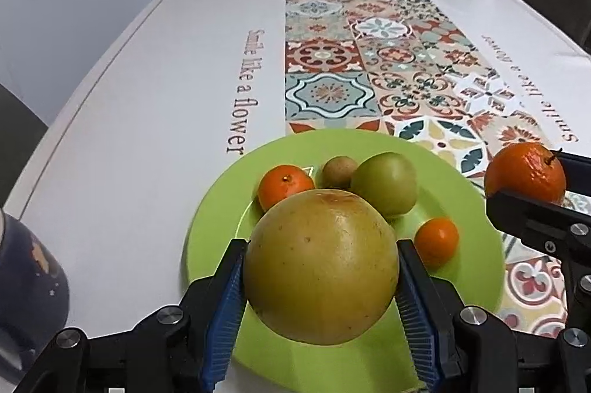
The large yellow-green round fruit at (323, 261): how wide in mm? 44
